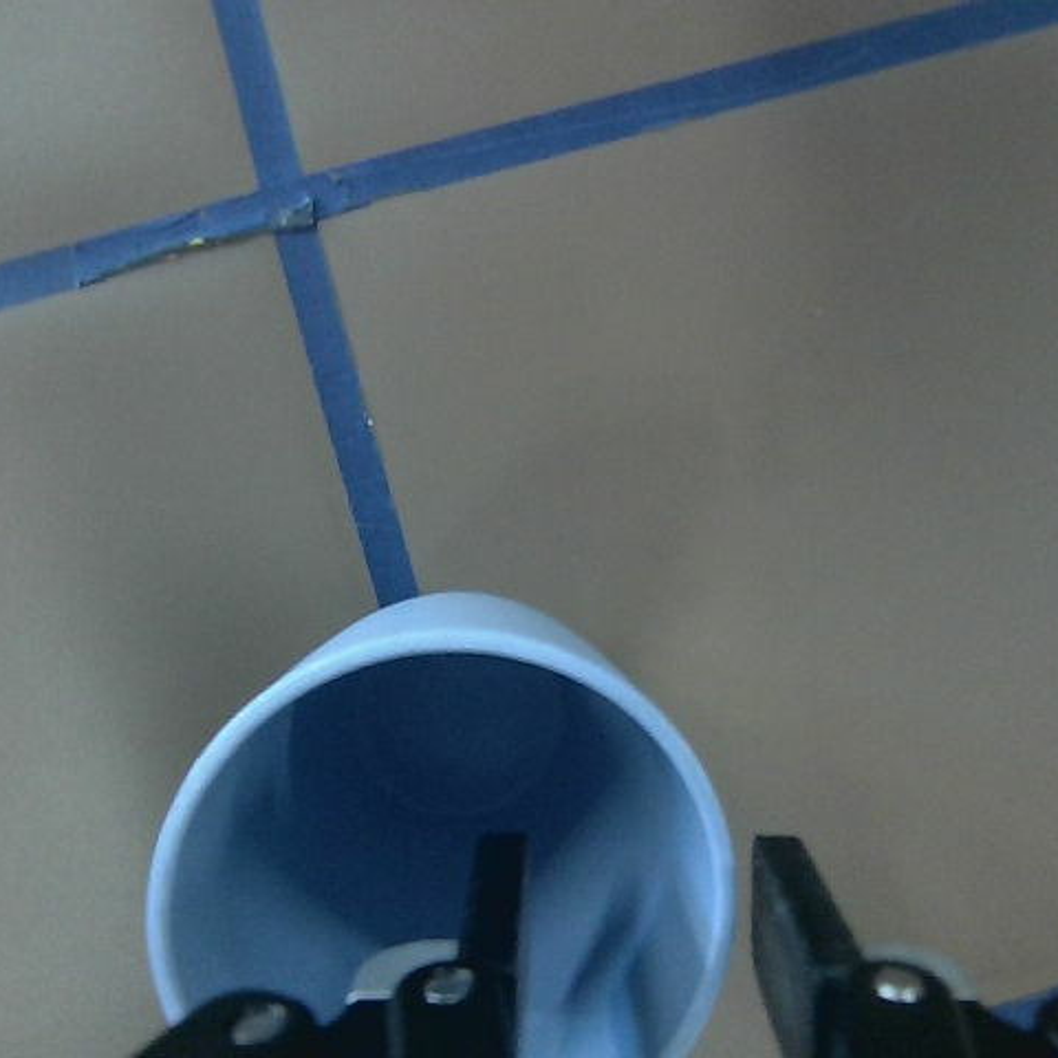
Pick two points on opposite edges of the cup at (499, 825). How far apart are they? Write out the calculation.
True span ≈ 7.6 cm
Opposite edges: (178, 795), (731, 847)
Span in pixels = √((731 - 178)² + (847 - 795)²) = 555 px
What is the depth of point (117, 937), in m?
0.242
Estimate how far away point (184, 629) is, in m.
0.238
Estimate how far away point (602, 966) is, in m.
0.169
